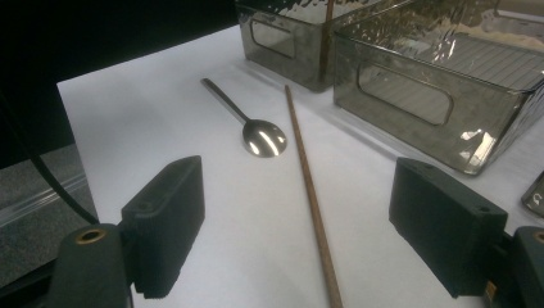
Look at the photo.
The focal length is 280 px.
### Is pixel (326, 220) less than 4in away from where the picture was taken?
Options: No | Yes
No

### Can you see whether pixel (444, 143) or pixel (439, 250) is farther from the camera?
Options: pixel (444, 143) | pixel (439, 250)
pixel (444, 143)

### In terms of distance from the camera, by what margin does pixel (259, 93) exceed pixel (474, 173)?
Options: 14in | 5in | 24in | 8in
5in

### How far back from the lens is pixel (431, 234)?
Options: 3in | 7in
3in

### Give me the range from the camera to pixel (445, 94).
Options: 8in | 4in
8in

